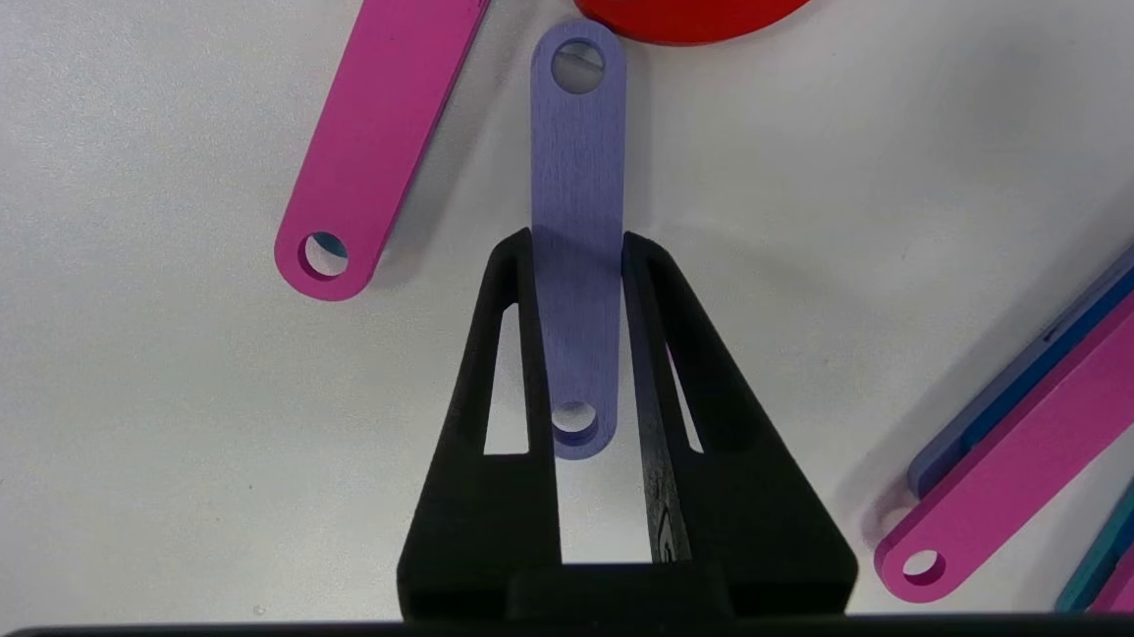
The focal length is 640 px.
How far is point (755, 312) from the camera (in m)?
0.138
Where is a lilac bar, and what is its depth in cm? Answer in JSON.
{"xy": [578, 177], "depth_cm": 12.1}
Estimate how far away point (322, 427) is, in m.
0.144
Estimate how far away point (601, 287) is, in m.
0.121
